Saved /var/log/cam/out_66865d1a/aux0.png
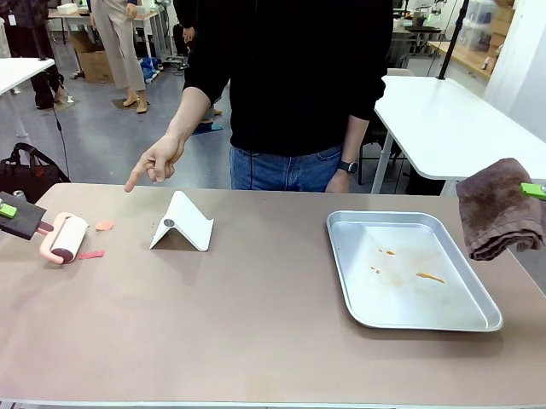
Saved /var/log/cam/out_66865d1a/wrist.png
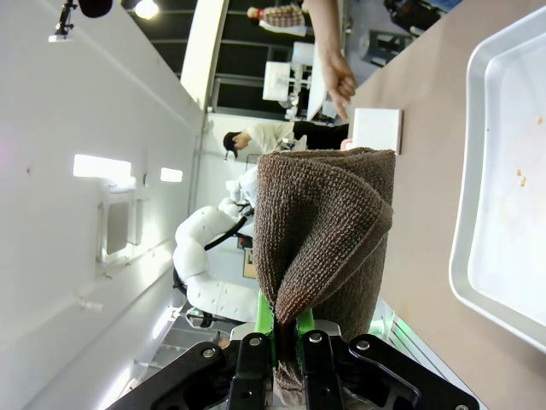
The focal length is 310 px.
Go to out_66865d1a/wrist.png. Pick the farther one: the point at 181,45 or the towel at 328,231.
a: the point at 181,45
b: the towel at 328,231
a

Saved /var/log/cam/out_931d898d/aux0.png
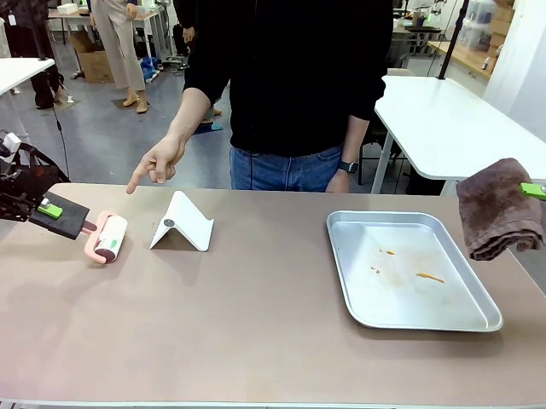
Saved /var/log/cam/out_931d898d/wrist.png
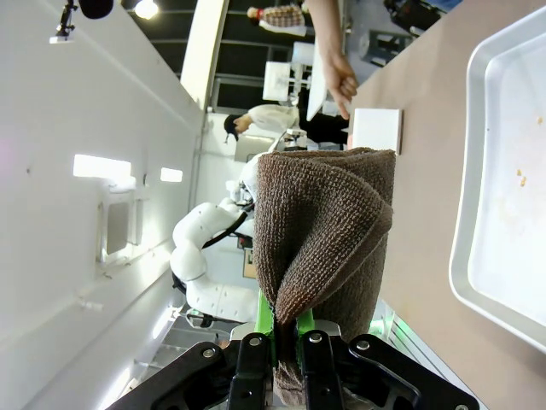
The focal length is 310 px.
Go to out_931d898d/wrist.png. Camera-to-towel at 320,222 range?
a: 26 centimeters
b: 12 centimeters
b

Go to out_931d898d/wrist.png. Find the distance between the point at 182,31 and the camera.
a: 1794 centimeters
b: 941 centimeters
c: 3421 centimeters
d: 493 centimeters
d

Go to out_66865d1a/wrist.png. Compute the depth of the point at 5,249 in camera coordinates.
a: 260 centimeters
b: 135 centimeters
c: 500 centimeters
b

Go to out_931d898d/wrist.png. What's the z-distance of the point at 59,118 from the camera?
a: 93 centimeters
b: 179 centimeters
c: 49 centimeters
b

